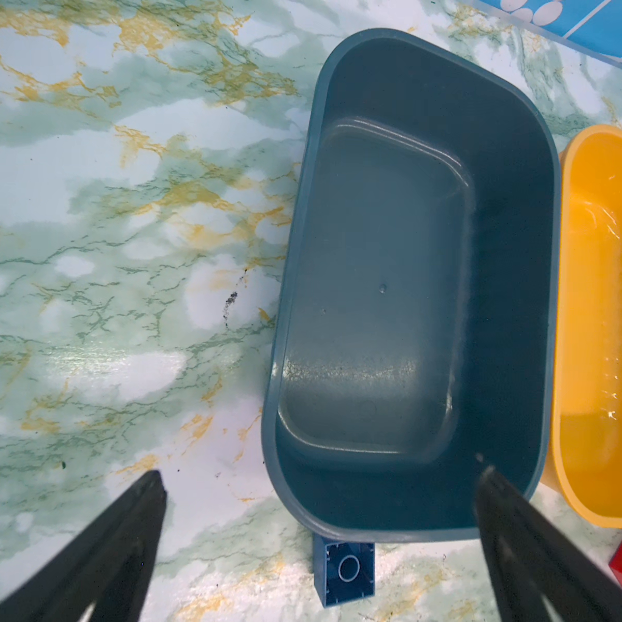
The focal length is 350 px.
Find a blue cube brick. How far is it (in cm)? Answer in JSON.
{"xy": [343, 560], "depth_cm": 20.0}
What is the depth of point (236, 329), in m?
0.213
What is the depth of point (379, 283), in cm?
24.2
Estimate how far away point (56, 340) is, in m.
0.184
